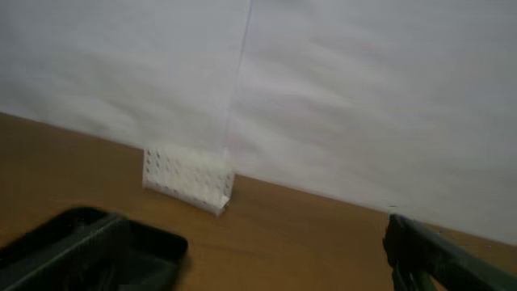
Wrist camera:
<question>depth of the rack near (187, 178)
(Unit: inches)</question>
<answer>19.8 inches.</answer>
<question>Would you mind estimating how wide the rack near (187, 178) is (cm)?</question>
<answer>10.6 centimetres.</answer>
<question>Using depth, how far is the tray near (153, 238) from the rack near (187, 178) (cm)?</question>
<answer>15.2 centimetres.</answer>
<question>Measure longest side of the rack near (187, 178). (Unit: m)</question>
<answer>0.180 metres.</answer>
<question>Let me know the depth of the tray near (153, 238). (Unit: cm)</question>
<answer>36.8 centimetres.</answer>
